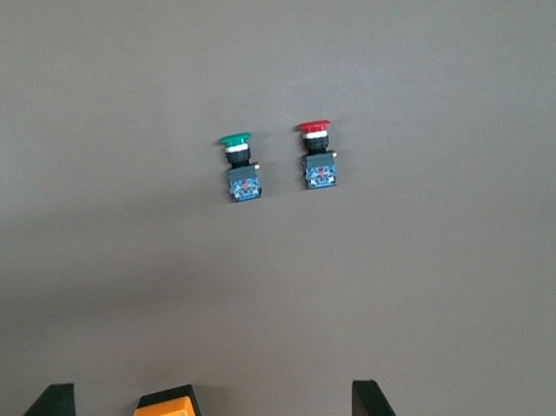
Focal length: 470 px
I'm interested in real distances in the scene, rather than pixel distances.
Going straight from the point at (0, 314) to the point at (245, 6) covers 499 mm.
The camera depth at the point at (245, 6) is 553 mm.
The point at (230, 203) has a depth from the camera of 585 mm.
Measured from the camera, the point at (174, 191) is 578 mm away.
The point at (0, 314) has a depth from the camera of 586 mm.
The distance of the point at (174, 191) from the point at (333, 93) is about 227 mm.
